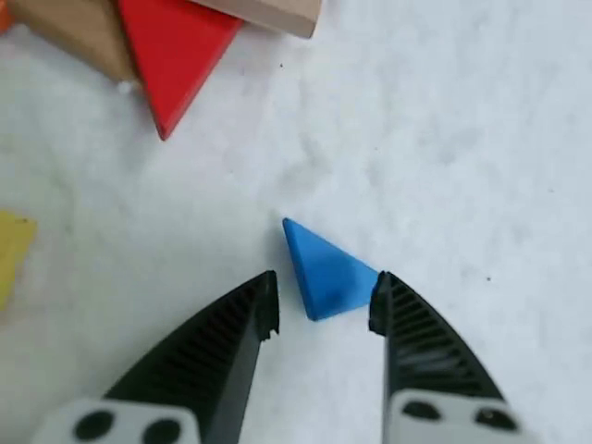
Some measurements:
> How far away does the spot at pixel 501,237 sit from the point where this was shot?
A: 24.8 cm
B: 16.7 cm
B
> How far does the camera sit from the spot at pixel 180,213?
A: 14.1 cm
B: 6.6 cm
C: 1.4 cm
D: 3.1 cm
A
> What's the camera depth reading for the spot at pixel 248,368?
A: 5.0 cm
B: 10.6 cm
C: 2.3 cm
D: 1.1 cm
B
